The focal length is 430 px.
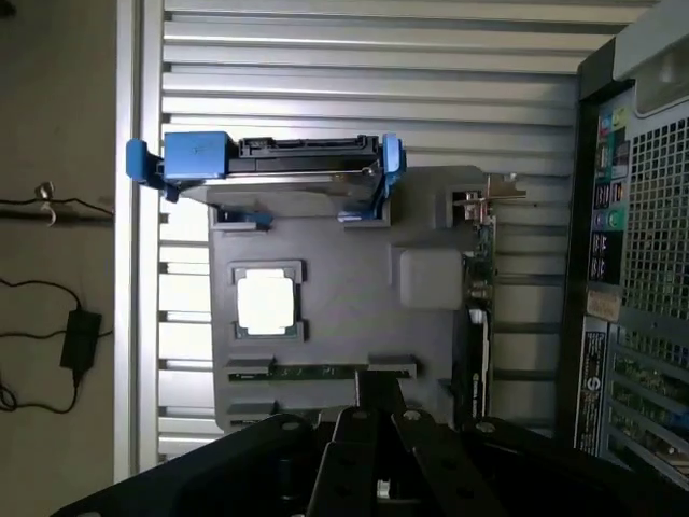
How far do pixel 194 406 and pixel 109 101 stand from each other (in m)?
1.205

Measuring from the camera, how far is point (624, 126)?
0.281 m

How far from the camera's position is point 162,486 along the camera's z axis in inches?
3.08

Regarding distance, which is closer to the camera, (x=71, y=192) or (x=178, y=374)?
(x=178, y=374)

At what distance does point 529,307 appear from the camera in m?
0.341

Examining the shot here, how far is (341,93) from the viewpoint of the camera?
1.109 feet

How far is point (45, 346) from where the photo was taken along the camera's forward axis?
1.258 m

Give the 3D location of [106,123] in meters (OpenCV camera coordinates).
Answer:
(-0.699, -0.412, 1.235)

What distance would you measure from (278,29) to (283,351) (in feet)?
0.844

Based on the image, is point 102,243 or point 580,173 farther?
point 102,243

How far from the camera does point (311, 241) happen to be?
332 mm

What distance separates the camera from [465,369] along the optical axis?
0.868 ft

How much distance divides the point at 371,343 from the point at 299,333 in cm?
5.7

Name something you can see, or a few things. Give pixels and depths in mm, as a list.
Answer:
- slatted counter (355,54): 337 mm
- hard drive (286,163): 183 mm
- ram (313,372): 331 mm
- grey holder (345,247): 331 mm
- expansion card (479,269): 262 mm
- processor chip (266,301): 321 mm

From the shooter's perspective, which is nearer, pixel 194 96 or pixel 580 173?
pixel 580 173

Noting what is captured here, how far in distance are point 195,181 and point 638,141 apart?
27.0 centimetres

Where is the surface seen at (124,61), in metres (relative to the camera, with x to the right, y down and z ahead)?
(-0.176, -0.162, 0.337)

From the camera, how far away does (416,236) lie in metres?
0.331
